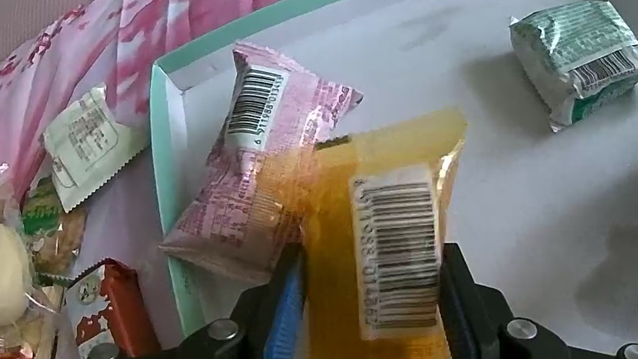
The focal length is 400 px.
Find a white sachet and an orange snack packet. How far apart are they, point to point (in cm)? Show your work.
White sachet: pixel (85, 138), depth ≈ 19.3 cm
Orange snack packet: pixel (391, 259), depth ≈ 10.4 cm
Gap across the image ≈ 17.6 cm
Depth gap = 19.3 - 10.4 = 8.9 cm
Distance = √(gap across the image² + depth gap²) = √(17.6² + 8.9²) = 19.7 cm
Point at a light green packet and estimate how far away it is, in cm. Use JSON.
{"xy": [578, 59], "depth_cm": 16.4}
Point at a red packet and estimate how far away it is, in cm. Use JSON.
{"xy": [108, 305], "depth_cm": 14.9}
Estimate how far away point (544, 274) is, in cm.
15.3
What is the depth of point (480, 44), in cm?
20.9
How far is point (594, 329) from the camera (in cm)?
13.9
